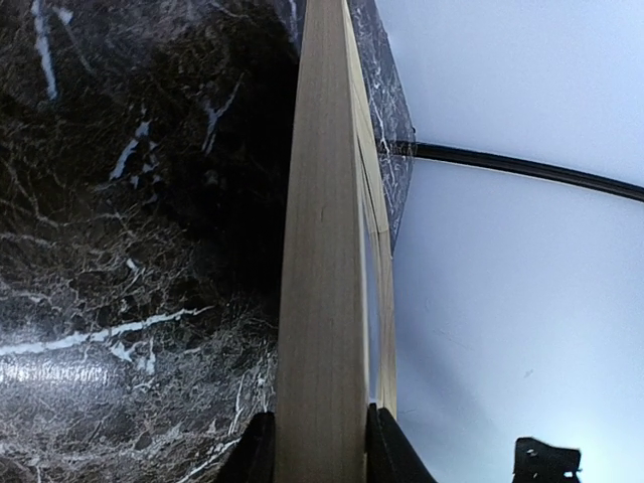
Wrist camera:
At what distance from the camera does pixel (220, 330) appear? Answer: 272 mm
Quick sanity check: pixel (550, 392) more than 300 mm out from the camera? Return a boolean. Answer: True
Report the depth value at pixel (148, 117). Answer: 172 mm
From the camera, how far is pixel (603, 365)? Answer: 587 mm
